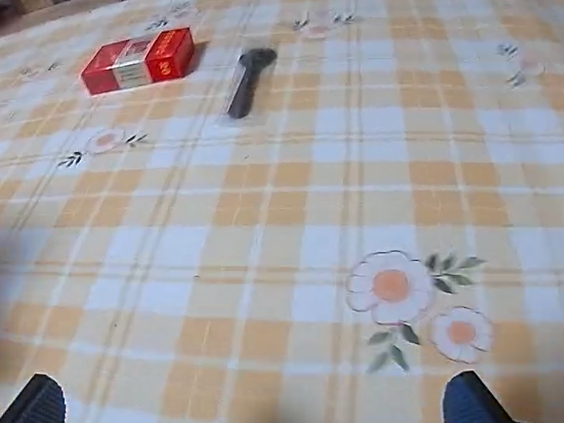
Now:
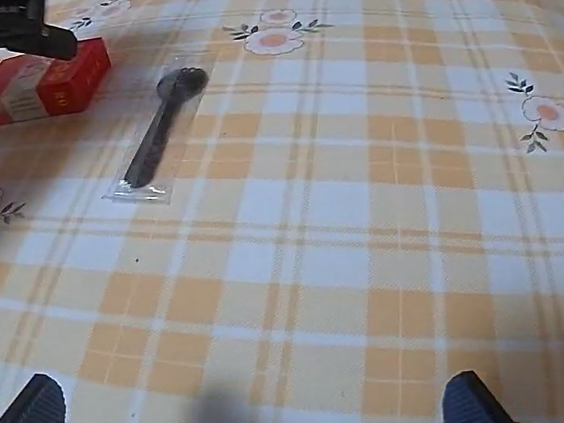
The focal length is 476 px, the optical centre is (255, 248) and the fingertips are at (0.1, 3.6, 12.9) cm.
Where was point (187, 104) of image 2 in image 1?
[265, 69]
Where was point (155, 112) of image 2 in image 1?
[242, 75]
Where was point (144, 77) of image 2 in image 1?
[225, 56]
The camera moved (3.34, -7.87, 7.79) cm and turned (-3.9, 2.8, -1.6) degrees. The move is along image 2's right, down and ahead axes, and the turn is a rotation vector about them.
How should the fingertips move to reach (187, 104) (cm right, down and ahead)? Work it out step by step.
In image 1: (265, 69)
Lens distortion: too large to triangulate
Depth ≈ 25.9 cm
Right of the camera ≈ -3.9 cm
Down from the camera ≈ -8.2 cm
Offset = (right, down, depth) - fingertips = (-3.9, -8.2, 25.9) - (0.1, 3.6, 12.9) = (-4.0, -11.8, 13.0) cm
Between the fingers? no
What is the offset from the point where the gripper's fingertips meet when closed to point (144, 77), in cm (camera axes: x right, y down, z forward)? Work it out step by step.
In image 1: (225, 56)
Lens distortion: too large to triangulate
Depth ≈ 28.4 cm
Right of the camera ≈ -7.1 cm
Down from the camera ≈ -10.9 cm
Offset = (right, down, depth) - fingertips = (-7.1, -10.9, 28.4) - (0.1, 3.6, 12.9) = (-7.2, -14.5, 15.5) cm
Between the fingers? no
